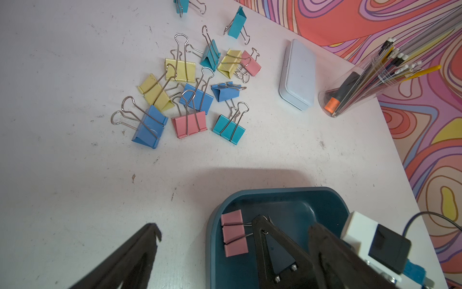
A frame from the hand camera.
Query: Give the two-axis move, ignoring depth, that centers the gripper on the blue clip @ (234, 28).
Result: Right by 0.008m and up by 0.139m
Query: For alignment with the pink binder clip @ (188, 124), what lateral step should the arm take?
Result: Left by 0.069m
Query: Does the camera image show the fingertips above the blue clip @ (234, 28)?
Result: No
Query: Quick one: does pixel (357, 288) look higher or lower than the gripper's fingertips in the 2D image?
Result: Lower
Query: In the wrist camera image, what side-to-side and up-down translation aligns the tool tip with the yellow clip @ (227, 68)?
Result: Left by 0.009m and up by 0.064m
